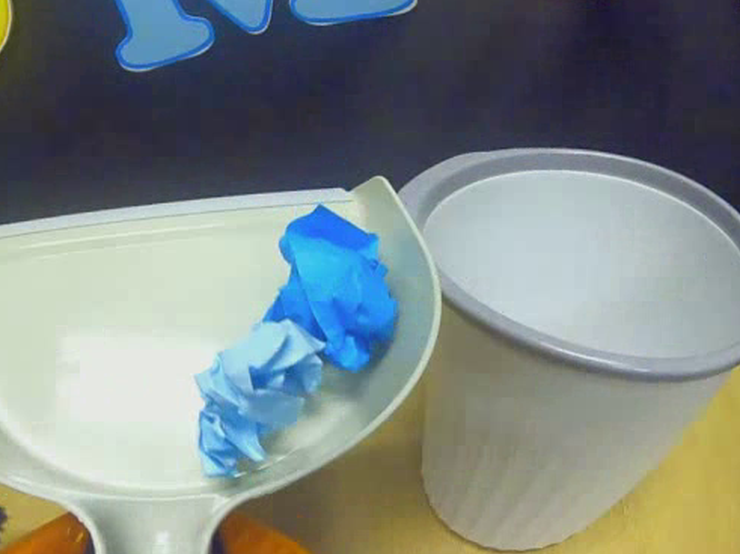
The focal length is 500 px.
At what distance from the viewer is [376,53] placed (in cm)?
50.4

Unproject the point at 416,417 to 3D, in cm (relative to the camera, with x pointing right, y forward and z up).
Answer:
(5.4, 45.8, -15.0)

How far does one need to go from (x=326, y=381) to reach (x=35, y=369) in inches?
4.09

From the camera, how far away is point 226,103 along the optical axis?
19.90 inches

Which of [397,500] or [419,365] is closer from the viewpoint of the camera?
[419,365]

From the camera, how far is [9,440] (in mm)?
117

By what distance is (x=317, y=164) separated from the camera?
1.907ft

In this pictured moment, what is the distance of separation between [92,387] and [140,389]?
18mm

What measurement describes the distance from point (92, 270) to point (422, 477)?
1.074 feet

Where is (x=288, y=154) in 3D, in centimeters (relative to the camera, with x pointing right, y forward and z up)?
(-9.0, 56.5, 16.8)

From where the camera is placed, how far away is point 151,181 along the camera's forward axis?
546 millimetres

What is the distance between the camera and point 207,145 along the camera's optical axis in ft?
1.757

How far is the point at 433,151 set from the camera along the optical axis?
59.9 centimetres

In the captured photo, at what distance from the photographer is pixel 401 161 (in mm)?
597

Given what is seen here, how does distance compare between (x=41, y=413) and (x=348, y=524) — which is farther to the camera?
(x=348, y=524)

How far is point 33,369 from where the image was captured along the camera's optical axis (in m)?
0.136

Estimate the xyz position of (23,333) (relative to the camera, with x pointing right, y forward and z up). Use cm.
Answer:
(-12.5, 14.2, -2.4)

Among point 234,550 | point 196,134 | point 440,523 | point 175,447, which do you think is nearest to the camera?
point 234,550

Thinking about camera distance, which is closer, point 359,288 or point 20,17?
point 359,288

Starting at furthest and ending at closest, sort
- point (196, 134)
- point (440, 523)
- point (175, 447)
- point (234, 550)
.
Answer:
point (196, 134)
point (440, 523)
point (175, 447)
point (234, 550)

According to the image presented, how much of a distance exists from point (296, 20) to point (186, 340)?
45.7 cm

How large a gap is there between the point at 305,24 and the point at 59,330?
46.8cm

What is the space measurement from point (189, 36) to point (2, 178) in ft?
1.087
